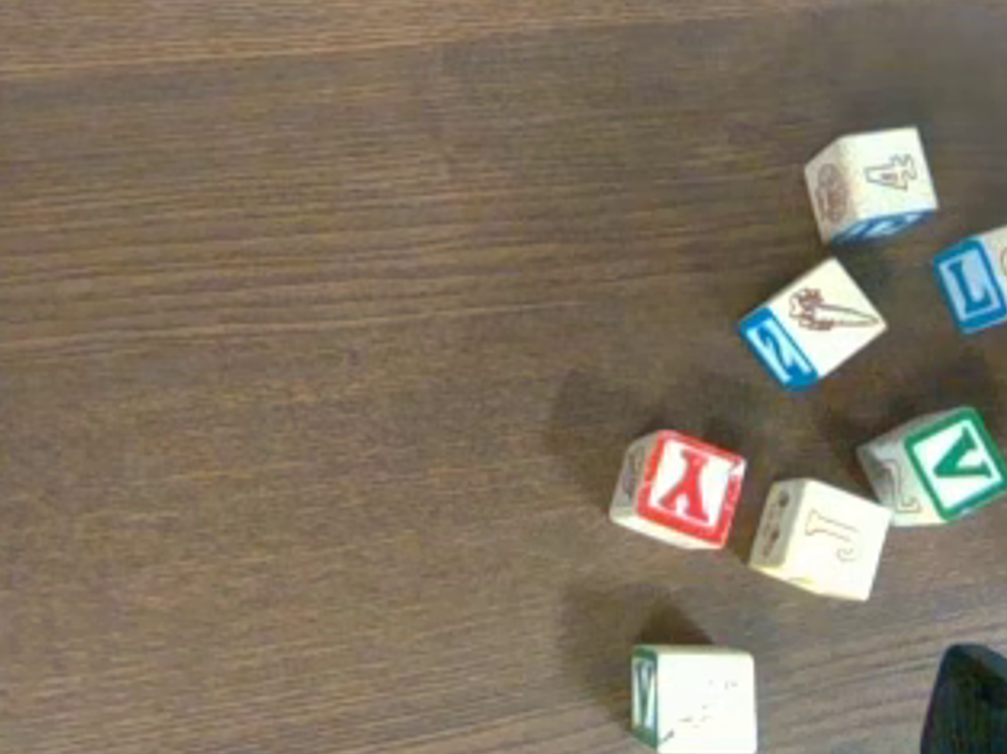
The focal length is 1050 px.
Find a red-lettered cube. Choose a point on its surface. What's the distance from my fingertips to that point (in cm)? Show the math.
Where the fingertips would meet: at (415, 711), depth ~ 9.5 cm
Red-lettered cube: at (681, 473), depth ~ 33.1 cm
Forward = object depth - fingertip depth = 33.1 - 9.5 = 23.6 cm
Right of the fingertips ~ 8.2 cm
Down from the fingertips ~ 0.8 cm
Total distance = sqrt(forward**2 + right**2 + down**2) = sqrt(23.6**2 + 8.2**2 + 0.8**2) = 25.0 cm
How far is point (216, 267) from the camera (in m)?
0.367
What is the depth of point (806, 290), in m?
0.349
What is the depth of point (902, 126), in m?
0.401
